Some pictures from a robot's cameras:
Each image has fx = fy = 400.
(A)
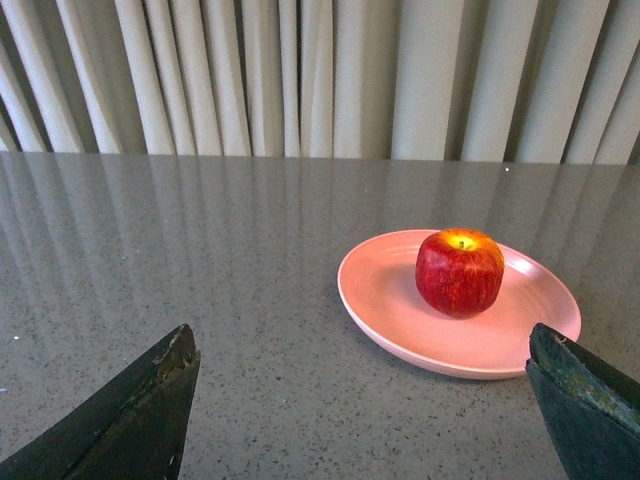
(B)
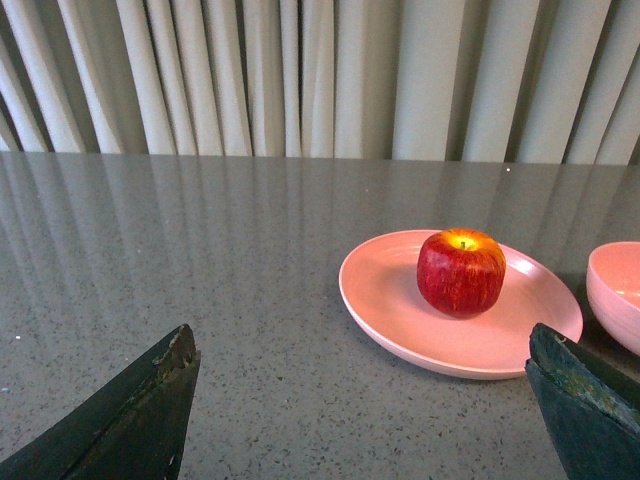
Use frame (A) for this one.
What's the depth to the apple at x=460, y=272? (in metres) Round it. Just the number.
0.30
